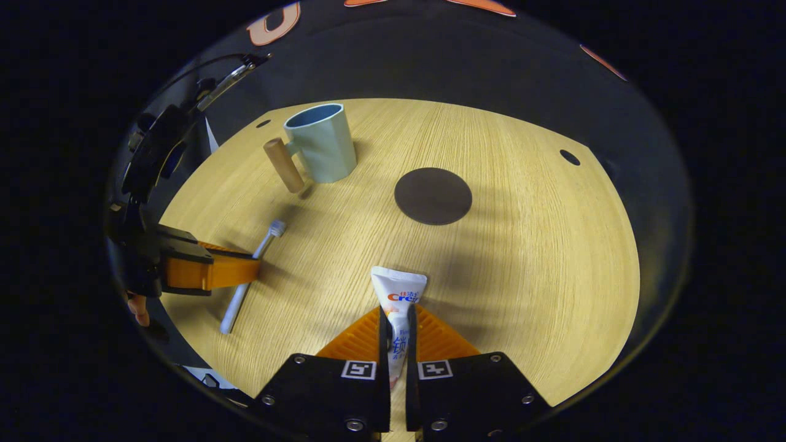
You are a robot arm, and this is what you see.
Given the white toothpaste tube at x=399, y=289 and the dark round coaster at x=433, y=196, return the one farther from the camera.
the dark round coaster
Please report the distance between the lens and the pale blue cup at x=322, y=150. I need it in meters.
0.175 meters
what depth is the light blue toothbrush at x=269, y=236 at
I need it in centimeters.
17.8 centimeters
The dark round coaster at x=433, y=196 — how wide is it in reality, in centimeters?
8.2 centimeters
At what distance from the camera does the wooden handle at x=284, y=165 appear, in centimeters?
15.6 centimeters
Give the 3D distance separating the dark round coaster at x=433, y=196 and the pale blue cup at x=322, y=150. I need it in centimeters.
12.6 centimeters
